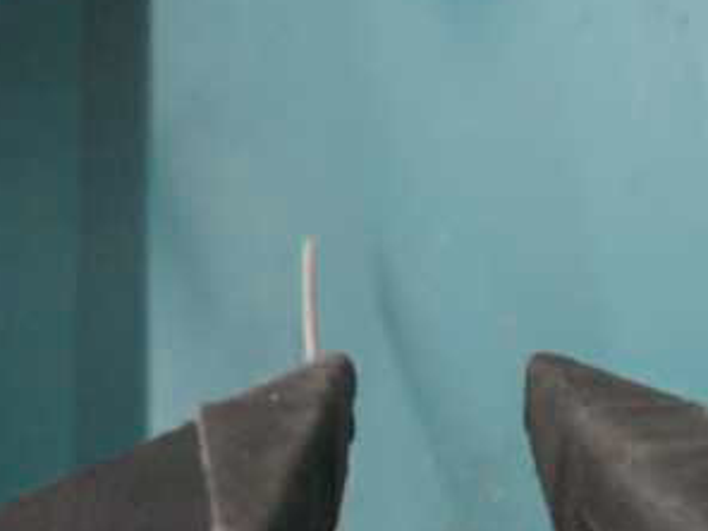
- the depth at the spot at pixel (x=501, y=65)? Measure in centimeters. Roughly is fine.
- 30 cm
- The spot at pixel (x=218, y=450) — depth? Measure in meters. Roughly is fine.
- 0.11 m
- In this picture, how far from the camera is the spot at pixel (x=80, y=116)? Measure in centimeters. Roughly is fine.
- 31 cm
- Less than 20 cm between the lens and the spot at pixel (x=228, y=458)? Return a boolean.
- true
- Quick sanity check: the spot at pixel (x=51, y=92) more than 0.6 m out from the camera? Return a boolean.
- false
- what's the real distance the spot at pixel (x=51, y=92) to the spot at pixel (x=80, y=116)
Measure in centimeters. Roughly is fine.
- 1 cm
